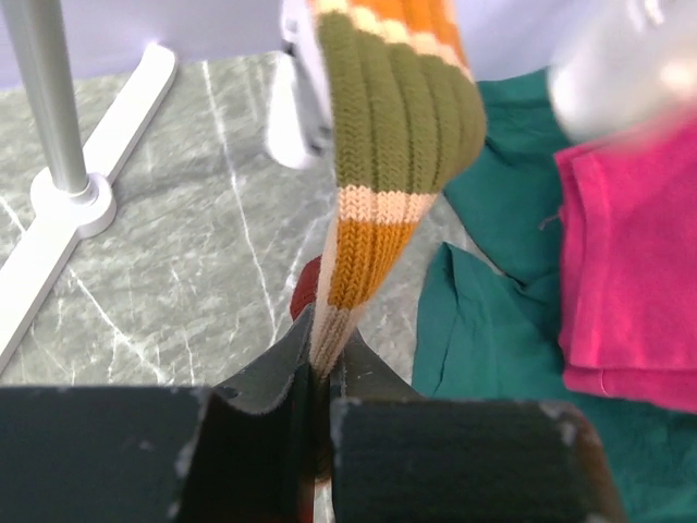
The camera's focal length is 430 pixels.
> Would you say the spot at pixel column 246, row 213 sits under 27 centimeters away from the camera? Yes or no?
No.
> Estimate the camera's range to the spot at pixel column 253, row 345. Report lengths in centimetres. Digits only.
38.2
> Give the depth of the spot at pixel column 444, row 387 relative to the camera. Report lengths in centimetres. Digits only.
43.7
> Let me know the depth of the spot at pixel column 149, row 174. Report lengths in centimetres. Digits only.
40.2
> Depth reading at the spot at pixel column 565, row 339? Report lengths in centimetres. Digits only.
40.0
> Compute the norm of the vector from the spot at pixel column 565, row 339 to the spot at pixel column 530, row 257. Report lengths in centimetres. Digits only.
12.9
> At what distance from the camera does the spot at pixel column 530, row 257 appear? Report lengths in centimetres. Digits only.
50.2
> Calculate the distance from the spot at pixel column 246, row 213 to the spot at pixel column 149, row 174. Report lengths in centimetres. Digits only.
9.6
